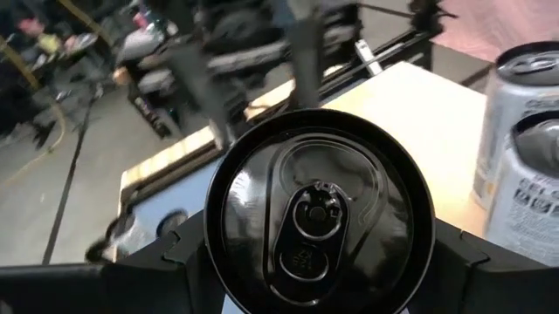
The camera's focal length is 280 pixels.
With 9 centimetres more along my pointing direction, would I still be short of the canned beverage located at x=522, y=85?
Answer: Yes
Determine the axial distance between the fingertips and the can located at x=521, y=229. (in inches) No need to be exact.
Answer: Approximately 2 inches.
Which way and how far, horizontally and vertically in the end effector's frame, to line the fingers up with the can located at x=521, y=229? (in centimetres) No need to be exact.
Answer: It's 14 centimetres right and 5 centimetres down.
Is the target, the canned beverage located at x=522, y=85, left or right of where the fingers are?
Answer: The canned beverage located at x=522, y=85? right.
